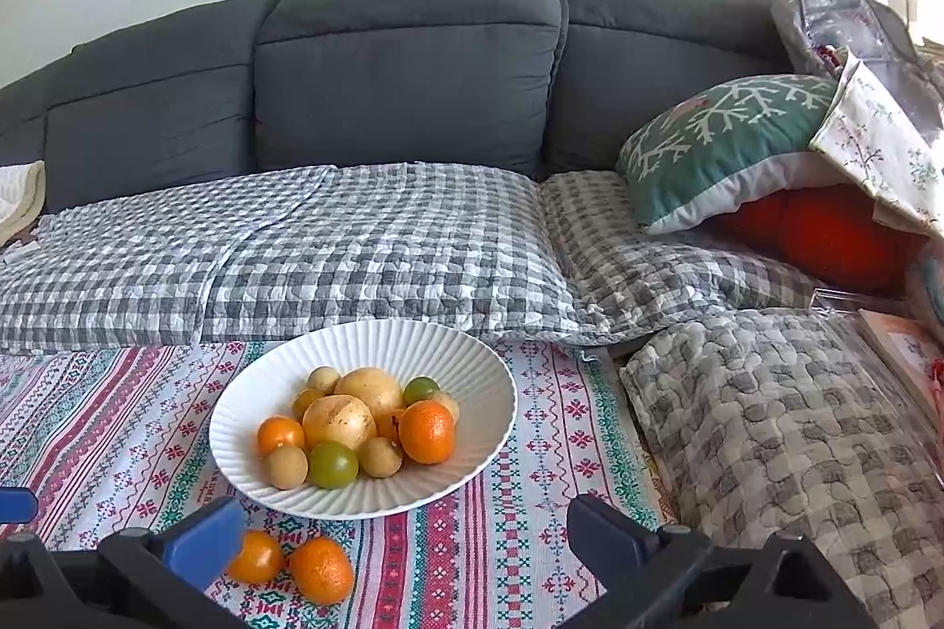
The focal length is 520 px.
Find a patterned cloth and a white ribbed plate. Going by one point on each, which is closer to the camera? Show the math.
Patterned cloth: at (768, 430), depth ≈ 26.2 cm
White ribbed plate: at (469, 370), depth ≈ 38.6 cm
Depths: 26.2 < 38.6
Answer: patterned cloth
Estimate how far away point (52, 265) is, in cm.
60.0
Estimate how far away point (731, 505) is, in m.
0.257
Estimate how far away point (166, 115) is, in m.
0.921
